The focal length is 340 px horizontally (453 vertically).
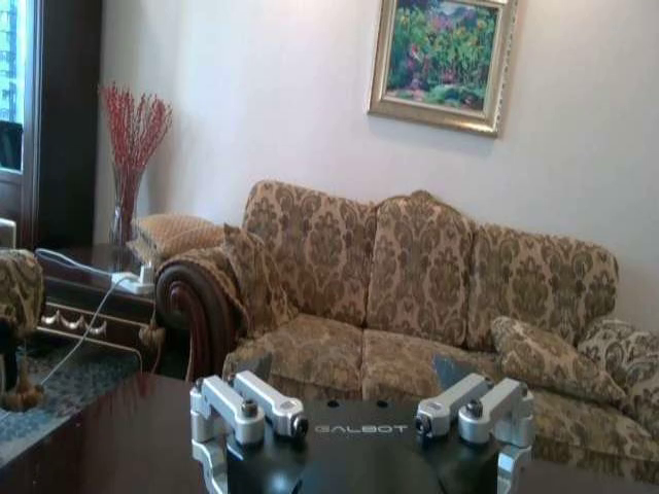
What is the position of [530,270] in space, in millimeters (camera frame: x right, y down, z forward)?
(1013, 74, 1712)

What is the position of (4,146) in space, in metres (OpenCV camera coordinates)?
(-1.854, -0.439, 1.870)

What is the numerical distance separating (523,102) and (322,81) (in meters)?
1.203

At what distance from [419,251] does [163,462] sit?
1.427 metres

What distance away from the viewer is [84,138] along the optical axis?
2.085m

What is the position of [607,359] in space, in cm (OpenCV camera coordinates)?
(121.9, 36.5, 148.1)

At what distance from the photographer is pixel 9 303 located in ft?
2.841

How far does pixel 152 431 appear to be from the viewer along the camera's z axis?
670 mm

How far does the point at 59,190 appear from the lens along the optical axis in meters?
1.946

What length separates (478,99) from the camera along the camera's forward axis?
6.512ft

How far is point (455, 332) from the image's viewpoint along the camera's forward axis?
1719 mm

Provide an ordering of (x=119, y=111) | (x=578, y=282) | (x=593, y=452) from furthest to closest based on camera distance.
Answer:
(x=119, y=111)
(x=578, y=282)
(x=593, y=452)

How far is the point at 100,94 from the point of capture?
2161 millimetres

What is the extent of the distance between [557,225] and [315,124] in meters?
1.533

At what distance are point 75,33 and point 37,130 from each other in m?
0.497

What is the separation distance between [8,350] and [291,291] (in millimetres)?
1095

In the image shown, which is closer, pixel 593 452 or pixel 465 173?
pixel 593 452

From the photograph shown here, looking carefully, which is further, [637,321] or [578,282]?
[637,321]

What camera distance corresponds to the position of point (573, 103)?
195.0cm

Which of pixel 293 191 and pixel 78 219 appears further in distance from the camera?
pixel 78 219

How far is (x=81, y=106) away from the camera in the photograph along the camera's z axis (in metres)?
2.041

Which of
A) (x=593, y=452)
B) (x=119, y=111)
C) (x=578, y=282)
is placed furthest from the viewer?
(x=119, y=111)

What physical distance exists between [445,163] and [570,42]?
0.867m
